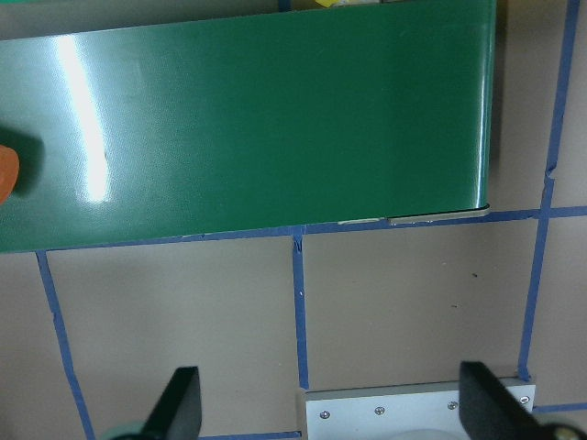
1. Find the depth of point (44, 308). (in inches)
Depth: 16.8 in.
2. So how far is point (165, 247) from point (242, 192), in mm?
Just about 130 mm.
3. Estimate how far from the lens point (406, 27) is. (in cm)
Roughly 28.8 cm.
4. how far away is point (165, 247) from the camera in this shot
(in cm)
Its depth is about 40.9 cm.
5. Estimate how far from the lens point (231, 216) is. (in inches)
Approximately 12.9 in.
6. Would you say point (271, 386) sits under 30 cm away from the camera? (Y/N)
N
